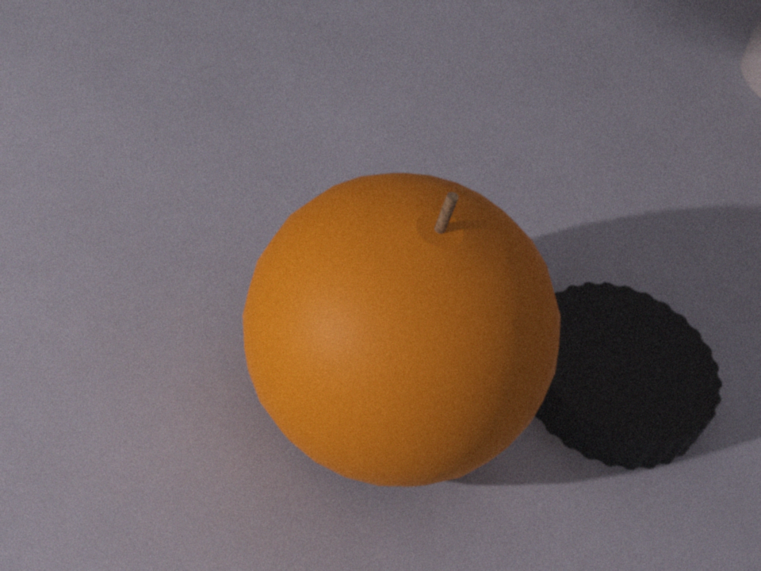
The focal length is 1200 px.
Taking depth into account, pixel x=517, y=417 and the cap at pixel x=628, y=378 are 6.5 cm apart.
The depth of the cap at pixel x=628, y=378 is 31.8 cm.
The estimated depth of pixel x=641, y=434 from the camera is 30.6 cm.
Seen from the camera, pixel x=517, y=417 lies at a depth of 26.3 cm.
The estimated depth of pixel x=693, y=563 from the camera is 30.0 cm.
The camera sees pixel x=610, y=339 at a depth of 32.6 cm.
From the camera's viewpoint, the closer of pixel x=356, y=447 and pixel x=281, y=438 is pixel x=356, y=447.
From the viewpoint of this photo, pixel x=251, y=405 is 30.0 cm away.
